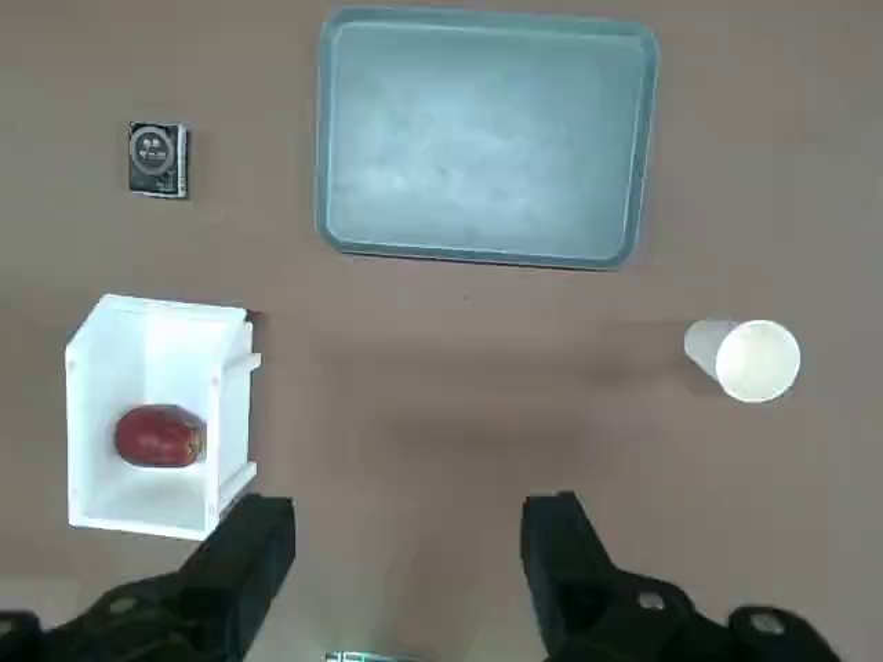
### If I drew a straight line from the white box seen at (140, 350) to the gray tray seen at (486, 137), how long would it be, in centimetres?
46.1 cm

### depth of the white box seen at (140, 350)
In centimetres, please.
61.4 cm

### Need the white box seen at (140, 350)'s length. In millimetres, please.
241 mm

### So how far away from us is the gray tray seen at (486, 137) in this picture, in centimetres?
56.8 cm

